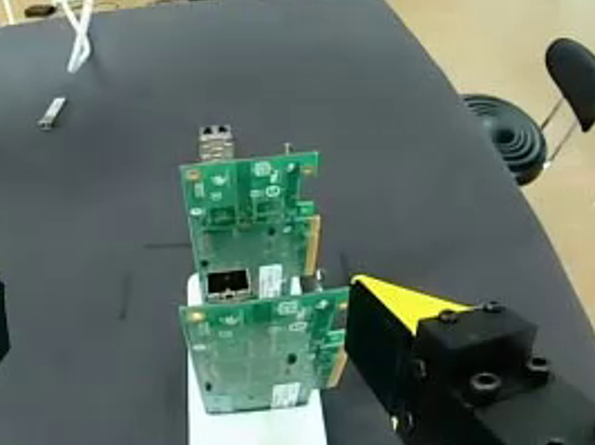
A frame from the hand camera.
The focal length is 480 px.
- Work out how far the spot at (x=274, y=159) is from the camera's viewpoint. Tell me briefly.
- About 21.7 centimeters from the camera.
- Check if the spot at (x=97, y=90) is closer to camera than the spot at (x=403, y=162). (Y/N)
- N
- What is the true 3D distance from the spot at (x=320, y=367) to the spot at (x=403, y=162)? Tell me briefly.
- It's about 26.7 centimeters.
